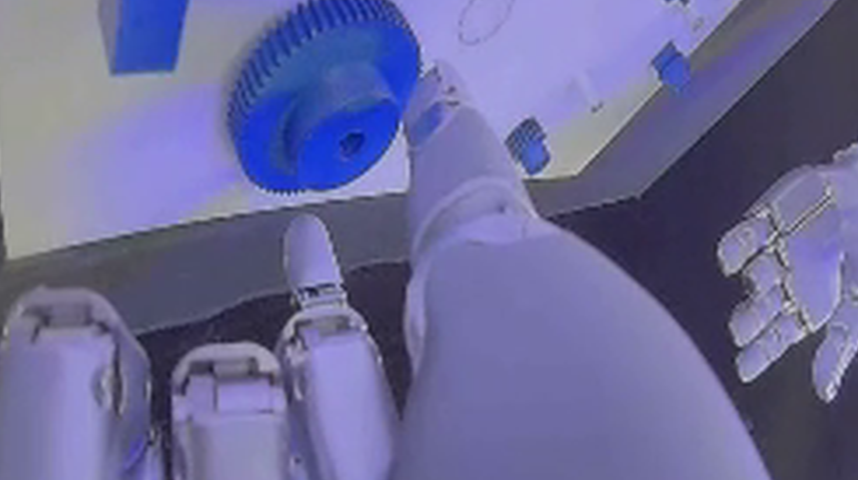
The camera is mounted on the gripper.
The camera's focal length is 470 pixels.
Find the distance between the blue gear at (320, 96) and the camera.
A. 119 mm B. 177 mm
A

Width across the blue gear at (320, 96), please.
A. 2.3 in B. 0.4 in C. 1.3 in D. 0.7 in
A

